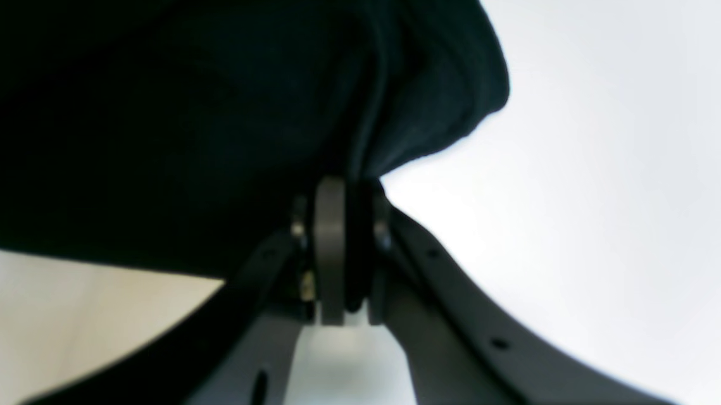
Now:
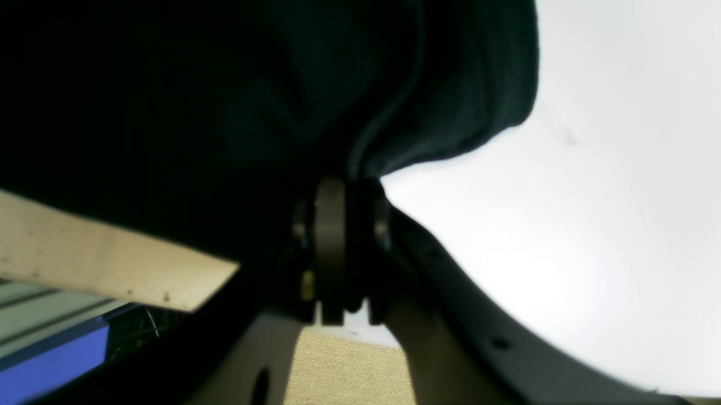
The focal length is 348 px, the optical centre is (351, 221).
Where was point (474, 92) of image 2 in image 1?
moved
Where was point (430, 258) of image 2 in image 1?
on the gripper
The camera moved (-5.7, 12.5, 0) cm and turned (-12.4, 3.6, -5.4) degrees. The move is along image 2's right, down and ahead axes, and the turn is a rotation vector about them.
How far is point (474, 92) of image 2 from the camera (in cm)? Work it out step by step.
Match in image 1: it moved, so can't triangulate
Depth ≈ 13.3 cm
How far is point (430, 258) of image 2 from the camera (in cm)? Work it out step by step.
Match in image 1: it moves with the camera, so can't triangulate
Depth ≈ 7.9 cm
